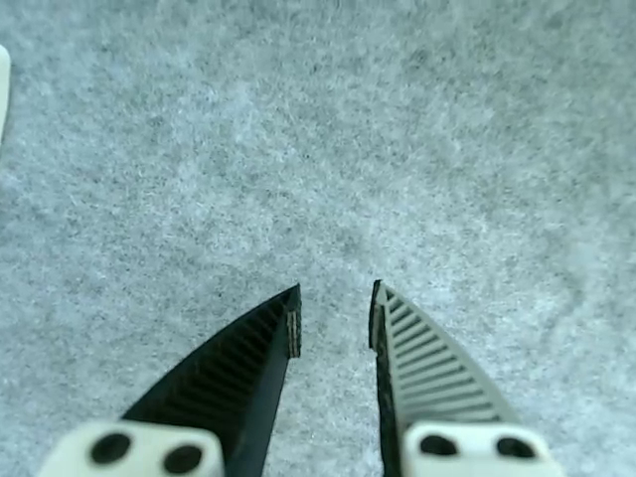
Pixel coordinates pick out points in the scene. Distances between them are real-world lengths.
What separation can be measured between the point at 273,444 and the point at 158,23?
6.07 inches

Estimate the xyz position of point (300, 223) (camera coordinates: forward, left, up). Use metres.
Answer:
(0.142, 0.005, 0.005)

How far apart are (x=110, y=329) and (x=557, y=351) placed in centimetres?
16.0

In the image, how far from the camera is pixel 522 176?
0.137m

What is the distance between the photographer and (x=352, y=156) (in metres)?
0.134

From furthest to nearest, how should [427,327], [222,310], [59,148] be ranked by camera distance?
1. [222,310]
2. [59,148]
3. [427,327]

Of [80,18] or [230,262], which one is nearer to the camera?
[80,18]

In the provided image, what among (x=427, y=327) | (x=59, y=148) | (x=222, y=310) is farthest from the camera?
(x=222, y=310)

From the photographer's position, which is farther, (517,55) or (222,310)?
(222,310)

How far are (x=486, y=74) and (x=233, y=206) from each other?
0.272 feet

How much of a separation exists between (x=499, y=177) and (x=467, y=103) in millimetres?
25

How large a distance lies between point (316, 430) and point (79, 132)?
135mm

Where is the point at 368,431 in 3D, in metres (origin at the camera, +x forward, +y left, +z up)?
(0.177, -0.020, -0.076)

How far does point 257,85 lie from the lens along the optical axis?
0.413ft

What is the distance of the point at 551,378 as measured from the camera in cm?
16.8

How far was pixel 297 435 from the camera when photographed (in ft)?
0.585

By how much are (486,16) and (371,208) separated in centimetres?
6.1

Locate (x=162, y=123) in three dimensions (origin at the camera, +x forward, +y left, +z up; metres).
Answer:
(0.130, 0.045, 0.034)

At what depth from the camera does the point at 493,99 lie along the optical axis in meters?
0.128

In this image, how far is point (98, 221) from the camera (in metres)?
0.143

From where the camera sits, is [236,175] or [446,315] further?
[446,315]

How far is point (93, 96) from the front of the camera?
12.8 cm

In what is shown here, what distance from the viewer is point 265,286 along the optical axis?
0.496ft
